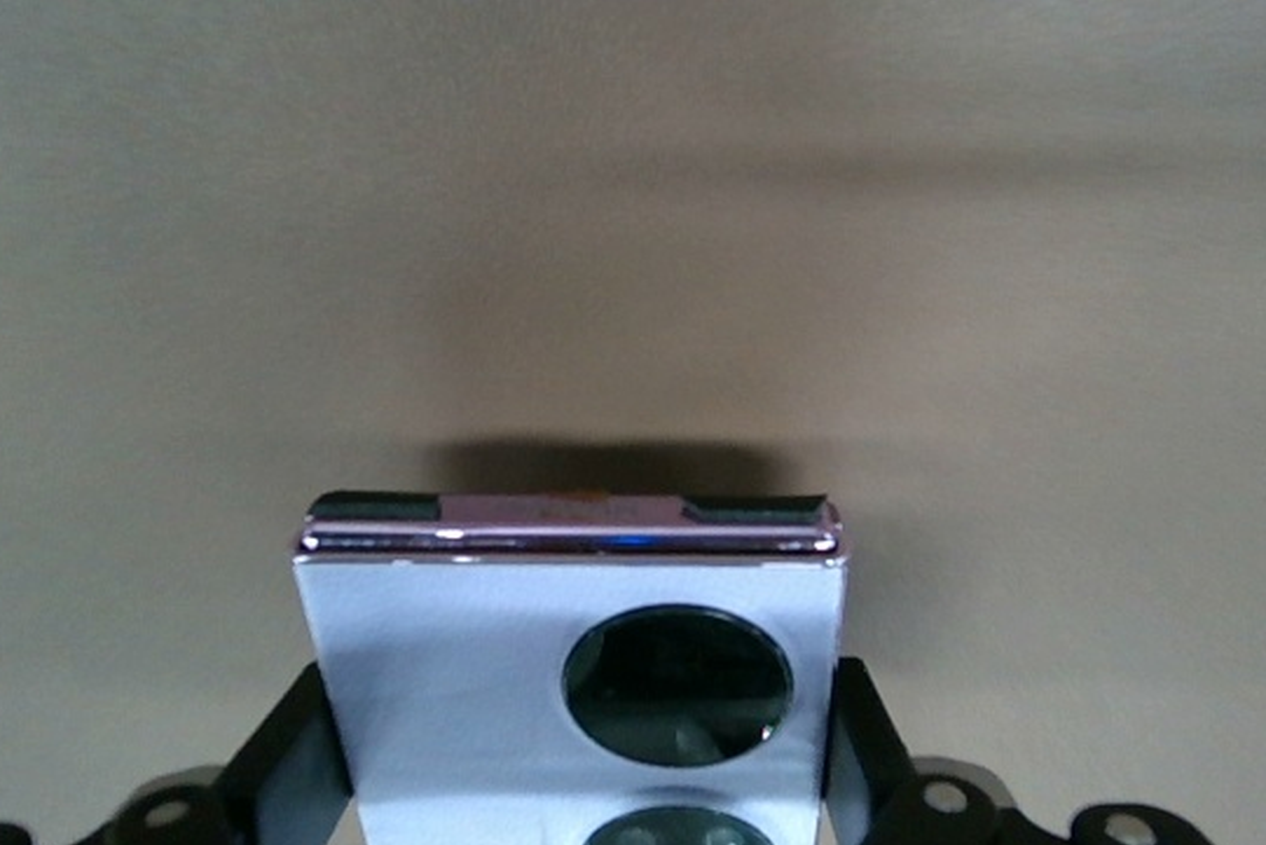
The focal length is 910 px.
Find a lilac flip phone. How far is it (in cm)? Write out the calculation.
Position in the image: (574, 698)
Opposite edges: (332, 693), (828, 698)
Apparent size = √((828 - 332)² + (698 - 693)²) = 496 px
Physical size ≈ 7.2 cm
Distance = focal length × physical size / apparent size = 910 × 7.2 / 496 = 13.2 cm
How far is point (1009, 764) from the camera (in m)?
0.175
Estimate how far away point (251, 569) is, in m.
0.162
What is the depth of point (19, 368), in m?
0.143
